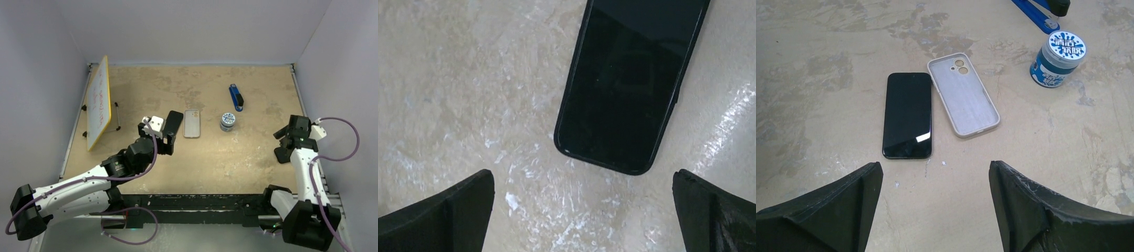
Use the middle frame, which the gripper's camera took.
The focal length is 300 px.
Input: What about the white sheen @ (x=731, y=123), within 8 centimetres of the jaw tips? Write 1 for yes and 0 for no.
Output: 0
